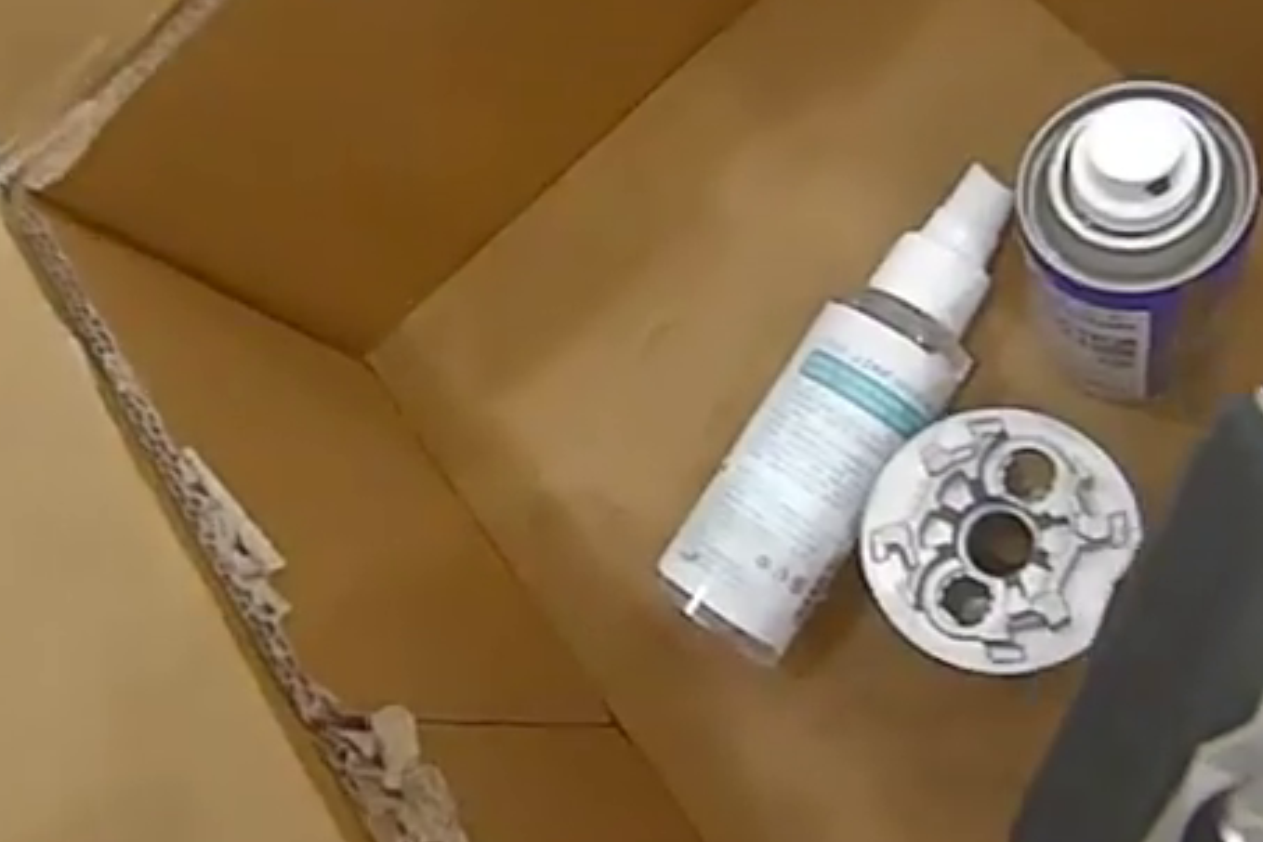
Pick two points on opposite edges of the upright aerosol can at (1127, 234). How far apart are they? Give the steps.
Physical size ≈ 4.6 cm
Endpoints: (1013, 197), (1241, 272)
Size in pixels = √((1241 − 1013)² + (272 − 197)²) = 240 px
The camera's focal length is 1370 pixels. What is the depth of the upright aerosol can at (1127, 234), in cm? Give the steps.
Depth = focal length × physical size / size in pixels = 1370 × 4.6 / 240 = 26.3 cm
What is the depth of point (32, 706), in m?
0.26
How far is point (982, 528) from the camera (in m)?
0.30
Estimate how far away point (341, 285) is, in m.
0.39
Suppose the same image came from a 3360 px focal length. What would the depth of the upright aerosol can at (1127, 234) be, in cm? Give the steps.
Depth = focal length × physical size / size in pixels = 3360 × 4.6 / 240 = 64.4 cm
